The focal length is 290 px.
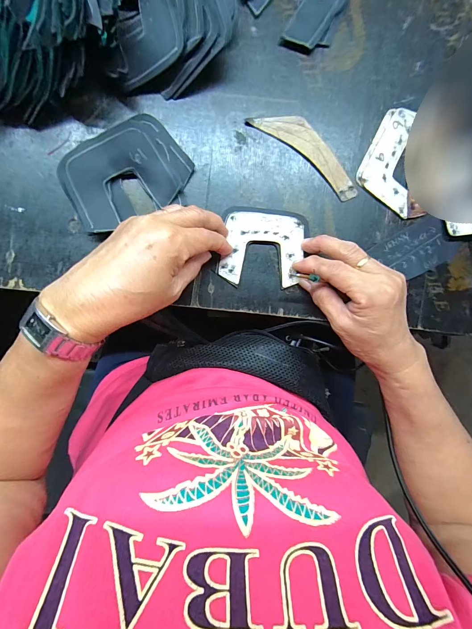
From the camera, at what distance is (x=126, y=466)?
0.658 feet

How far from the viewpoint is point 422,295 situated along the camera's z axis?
320 mm

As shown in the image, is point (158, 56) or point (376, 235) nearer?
point (158, 56)

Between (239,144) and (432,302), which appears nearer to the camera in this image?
(239,144)

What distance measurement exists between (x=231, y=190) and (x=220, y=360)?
178mm

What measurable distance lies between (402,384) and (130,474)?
0.788 ft

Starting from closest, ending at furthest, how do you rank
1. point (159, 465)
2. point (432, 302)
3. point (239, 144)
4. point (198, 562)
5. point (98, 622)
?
point (98, 622), point (198, 562), point (159, 465), point (239, 144), point (432, 302)

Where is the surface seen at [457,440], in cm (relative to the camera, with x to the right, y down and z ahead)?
(20.9, 12.0, 27.8)

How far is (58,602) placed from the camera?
0.455 feet

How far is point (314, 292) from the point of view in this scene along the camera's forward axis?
290 mm

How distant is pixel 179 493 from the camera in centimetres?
18.1

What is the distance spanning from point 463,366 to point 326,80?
1246mm

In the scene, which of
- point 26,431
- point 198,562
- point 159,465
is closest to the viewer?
point 198,562

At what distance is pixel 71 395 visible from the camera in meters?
0.25

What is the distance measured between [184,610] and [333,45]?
44.7 centimetres

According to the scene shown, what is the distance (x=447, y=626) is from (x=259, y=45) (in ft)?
1.45

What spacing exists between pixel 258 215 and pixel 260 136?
0.251 feet

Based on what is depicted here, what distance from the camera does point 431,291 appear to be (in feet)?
1.05

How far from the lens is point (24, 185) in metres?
0.28

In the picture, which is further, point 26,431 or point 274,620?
point 26,431

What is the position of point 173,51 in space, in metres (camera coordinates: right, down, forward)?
(-0.054, -0.227, 0.253)

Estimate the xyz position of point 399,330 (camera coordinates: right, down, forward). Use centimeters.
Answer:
(14.6, 1.4, 26.1)

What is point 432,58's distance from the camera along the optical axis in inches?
11.69
